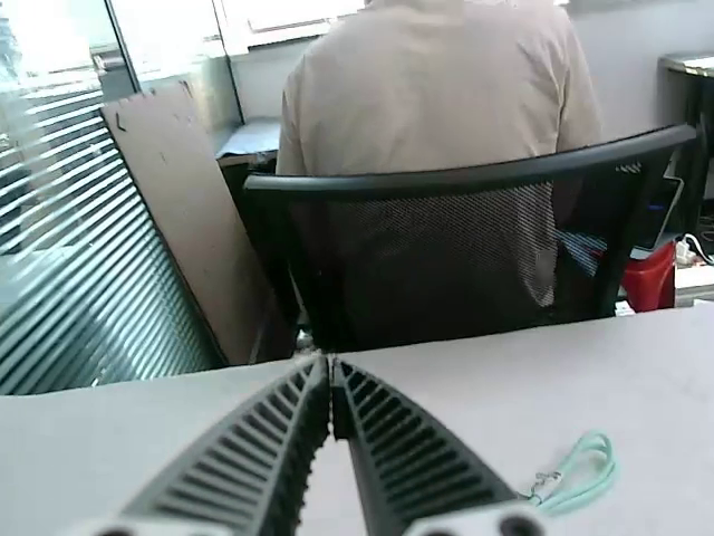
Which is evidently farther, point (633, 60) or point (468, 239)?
point (633, 60)

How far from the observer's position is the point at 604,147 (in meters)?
0.526

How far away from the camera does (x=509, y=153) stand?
2.113 ft

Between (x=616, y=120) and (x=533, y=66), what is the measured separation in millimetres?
1783

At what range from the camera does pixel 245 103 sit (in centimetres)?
239.2

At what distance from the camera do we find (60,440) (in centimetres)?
52.6

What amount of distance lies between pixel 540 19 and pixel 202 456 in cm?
68.3

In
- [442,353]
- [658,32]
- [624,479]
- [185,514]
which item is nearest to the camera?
[185,514]

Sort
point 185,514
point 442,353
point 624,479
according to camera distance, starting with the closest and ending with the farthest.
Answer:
1. point 185,514
2. point 624,479
3. point 442,353

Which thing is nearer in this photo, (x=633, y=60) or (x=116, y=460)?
(x=116, y=460)

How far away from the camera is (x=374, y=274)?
2.229ft

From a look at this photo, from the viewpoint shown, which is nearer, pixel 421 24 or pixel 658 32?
pixel 421 24

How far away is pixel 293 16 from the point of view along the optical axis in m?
2.211

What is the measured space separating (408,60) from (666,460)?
50.0cm

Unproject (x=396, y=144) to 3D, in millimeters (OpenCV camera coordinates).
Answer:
(50, -161, 645)

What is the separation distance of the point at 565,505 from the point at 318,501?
0.182m

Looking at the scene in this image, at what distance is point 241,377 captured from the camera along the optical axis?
0.551 meters

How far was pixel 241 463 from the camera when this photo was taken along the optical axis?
0.301 ft

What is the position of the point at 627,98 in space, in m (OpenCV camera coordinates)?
(1.118, -0.712, 2.098)

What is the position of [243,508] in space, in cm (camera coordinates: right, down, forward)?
(-1.9, 3.9, 8.3)

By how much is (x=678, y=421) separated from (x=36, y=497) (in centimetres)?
55.8

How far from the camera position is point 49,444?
52.3cm

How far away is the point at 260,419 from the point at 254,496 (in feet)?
0.062
